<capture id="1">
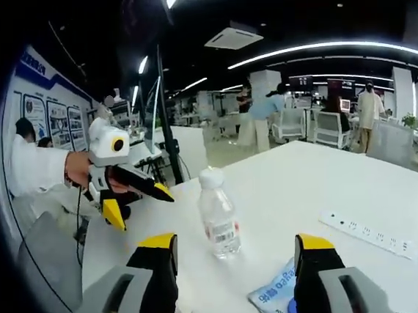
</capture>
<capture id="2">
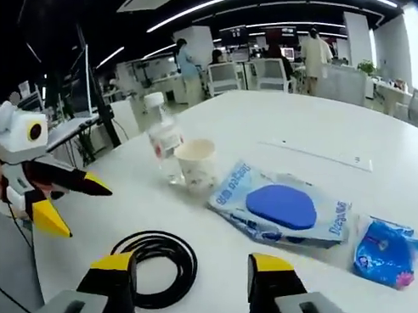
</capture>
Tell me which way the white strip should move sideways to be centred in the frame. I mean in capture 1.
Left
